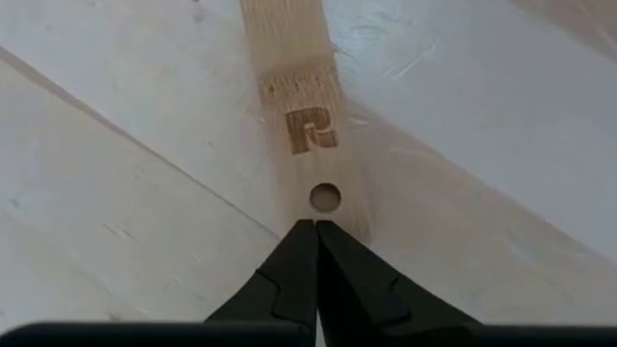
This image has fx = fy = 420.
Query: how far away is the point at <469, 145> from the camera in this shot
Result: 0.113 metres.
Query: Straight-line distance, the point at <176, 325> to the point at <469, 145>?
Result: 0.096 metres.
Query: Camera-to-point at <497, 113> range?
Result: 0.112 metres.
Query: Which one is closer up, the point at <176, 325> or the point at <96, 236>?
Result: The point at <176, 325>.
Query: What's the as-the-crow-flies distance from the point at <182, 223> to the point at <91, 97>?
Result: 0.046 metres.
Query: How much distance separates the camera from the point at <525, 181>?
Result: 0.112 metres.
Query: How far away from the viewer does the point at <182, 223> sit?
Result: 0.119 metres.
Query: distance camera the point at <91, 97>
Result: 0.119 metres.
